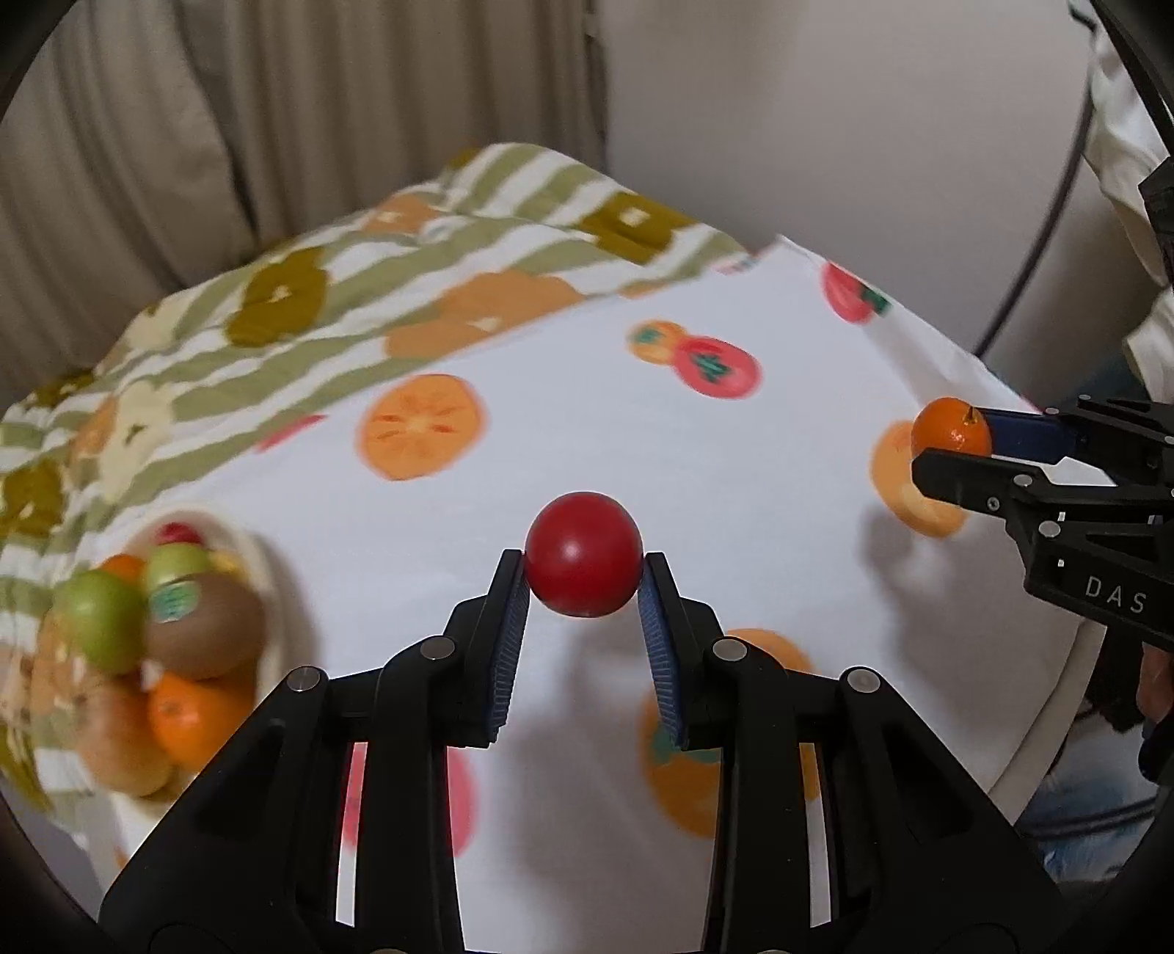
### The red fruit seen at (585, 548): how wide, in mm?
30 mm, roughly.

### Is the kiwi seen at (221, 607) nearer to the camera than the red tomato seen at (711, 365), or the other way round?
Going with the kiwi.

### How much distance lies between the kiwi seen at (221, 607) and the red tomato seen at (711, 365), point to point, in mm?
~305 mm

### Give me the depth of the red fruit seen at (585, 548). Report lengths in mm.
About 107 mm from the camera.

